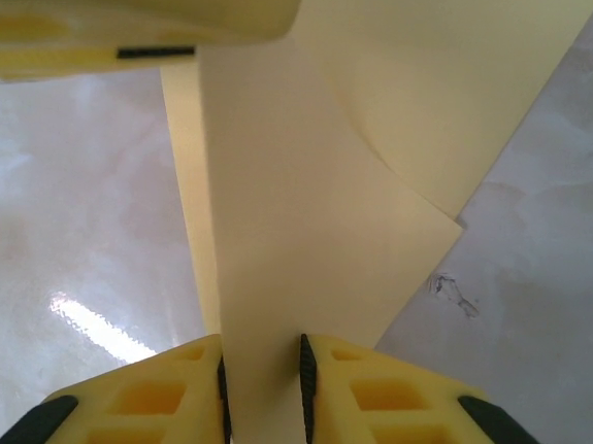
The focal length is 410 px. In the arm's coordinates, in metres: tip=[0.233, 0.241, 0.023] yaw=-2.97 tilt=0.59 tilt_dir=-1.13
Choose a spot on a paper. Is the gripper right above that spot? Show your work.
Paper: pixel (326, 243)
Where the gripper would land: (274, 346)
Error right in the picture ≈ 0.013 m
Error up in the picture ≈ 0.025 m
Picture right, in the arm's axes = (cos(yaw), sin(yaw)) = (cos(-2.97), sin(-2.97)) = (-0.985, -0.171)
Picture up, in the arm's axes = (-sin(yaw), cos(yaw)) = (0.171, -0.985)
Move = error right × picture right + error up × picture up = 0.013 × (-0.985, -0.171) + 0.025 × (0.171, -0.985) = (-0.009, -0.027) m
Target = tip + move = (0.233, 0.241) + (-0.009, -0.027) = (0.224, 0.214) m
Length of the move = √((-0.009)² + (-0.027)²) = 0.028 m
Lined up (within 0.02 m)? 0.028 ≥ 0.02, so no
